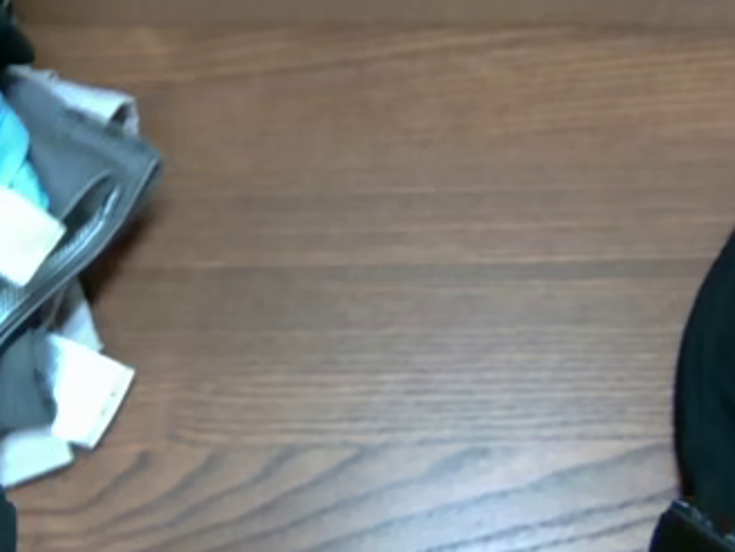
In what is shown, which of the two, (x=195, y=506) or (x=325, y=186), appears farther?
(x=325, y=186)

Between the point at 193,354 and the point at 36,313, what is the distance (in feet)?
0.236

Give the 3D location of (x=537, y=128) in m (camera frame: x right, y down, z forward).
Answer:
(0.094, -0.082, 0.407)

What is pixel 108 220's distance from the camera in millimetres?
304

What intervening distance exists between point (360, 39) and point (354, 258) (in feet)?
0.491

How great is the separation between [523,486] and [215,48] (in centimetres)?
29.3

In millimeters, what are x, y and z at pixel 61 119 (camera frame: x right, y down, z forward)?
(-130, -66, 302)

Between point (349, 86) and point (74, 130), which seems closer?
point (74, 130)

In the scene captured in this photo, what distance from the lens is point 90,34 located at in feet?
1.377

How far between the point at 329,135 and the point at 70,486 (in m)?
0.218

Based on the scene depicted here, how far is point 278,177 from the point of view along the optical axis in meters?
0.381

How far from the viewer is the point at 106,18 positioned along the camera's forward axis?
0.417 metres

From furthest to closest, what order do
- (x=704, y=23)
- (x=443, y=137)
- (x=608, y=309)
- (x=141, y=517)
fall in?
1. (x=704, y=23)
2. (x=443, y=137)
3. (x=608, y=309)
4. (x=141, y=517)

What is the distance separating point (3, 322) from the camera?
0.262m

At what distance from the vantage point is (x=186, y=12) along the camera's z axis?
1.366ft

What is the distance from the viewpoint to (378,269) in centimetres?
35.9

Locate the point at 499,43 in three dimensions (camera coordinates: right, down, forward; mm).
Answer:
(79, -139, 436)

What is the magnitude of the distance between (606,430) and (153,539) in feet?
0.658

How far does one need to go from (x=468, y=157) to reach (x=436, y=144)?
1.9 cm

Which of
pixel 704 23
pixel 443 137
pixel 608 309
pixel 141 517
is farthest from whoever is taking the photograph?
pixel 704 23

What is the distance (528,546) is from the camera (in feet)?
0.992

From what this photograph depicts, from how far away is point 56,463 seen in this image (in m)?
0.294

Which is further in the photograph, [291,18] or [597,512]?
[291,18]
